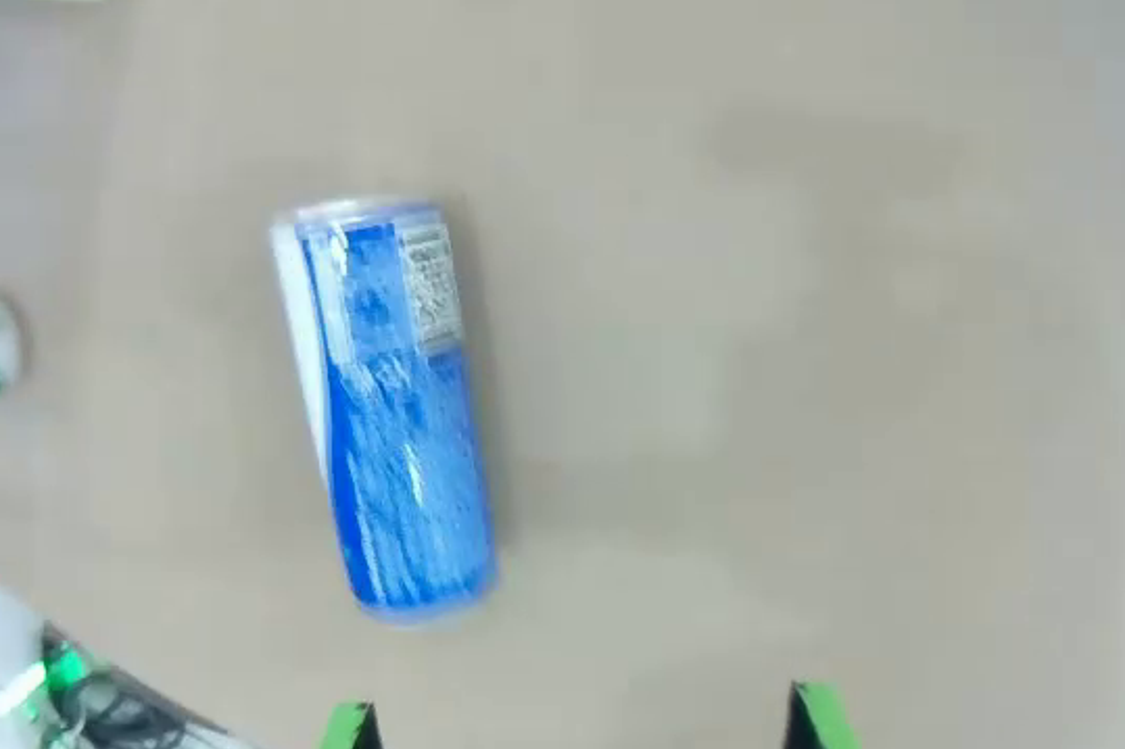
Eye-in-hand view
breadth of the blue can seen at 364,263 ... 0.05 meters
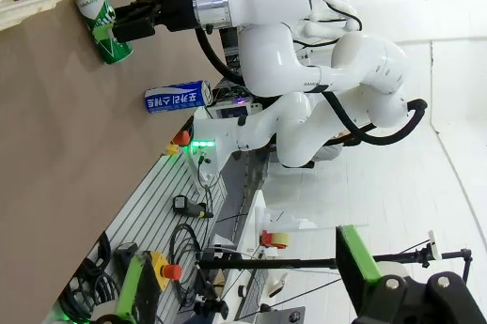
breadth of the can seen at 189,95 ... 0.05 meters
